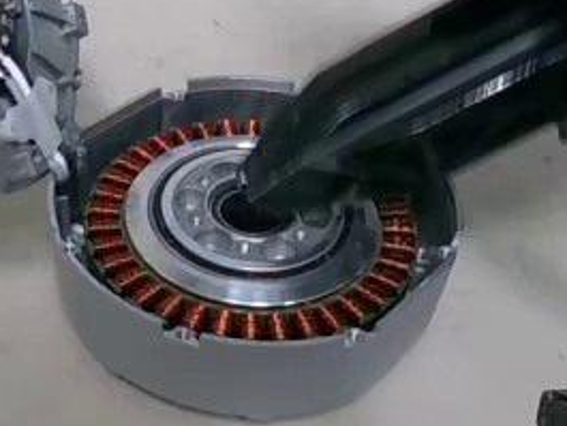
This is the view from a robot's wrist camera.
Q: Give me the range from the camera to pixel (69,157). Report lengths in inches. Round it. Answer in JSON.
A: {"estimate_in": 8}
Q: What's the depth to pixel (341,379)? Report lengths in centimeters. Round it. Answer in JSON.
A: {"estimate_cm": 18}
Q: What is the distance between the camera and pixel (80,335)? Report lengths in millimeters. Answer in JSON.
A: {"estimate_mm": 182}
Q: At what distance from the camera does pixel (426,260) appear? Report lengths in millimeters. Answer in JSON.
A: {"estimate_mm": 189}
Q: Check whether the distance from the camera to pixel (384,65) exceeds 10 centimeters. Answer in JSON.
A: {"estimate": true}
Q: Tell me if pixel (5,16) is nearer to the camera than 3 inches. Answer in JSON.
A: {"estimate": false}
